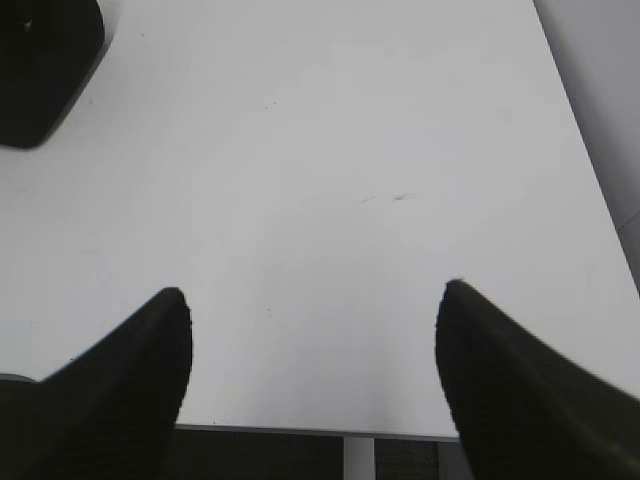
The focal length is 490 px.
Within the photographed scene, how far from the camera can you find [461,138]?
43.5cm

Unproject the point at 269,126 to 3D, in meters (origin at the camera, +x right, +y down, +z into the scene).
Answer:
(-0.046, -0.084, 0.429)

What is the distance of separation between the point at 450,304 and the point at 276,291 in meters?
0.242

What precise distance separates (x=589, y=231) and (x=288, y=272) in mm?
238

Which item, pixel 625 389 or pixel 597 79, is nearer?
pixel 625 389

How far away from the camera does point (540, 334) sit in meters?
0.338

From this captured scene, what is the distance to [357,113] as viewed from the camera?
44.4 centimetres

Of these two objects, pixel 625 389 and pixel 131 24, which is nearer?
pixel 625 389

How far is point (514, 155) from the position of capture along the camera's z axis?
427 millimetres

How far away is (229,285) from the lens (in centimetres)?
34.3

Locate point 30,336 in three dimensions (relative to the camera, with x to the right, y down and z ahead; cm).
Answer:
(-18.6, 7.3, 31.6)

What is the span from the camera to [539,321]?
13.50 inches

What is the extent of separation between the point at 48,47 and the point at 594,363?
46.1 centimetres

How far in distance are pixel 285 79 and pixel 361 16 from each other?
0.129 meters

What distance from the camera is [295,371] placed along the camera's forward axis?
1.029 feet

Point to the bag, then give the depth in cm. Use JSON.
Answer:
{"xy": [46, 66], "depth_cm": 38.3}

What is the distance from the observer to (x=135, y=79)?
0.451 m
